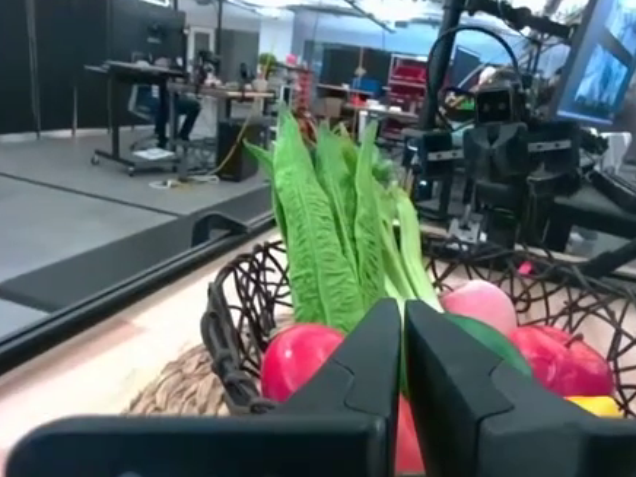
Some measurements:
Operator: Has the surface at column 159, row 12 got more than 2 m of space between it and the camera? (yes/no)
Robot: yes
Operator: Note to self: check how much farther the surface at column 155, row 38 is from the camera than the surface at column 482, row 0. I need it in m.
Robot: about 3.19 m
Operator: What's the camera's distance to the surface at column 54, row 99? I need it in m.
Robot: about 4.23 m
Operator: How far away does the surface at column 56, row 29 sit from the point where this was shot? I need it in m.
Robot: about 4.10 m
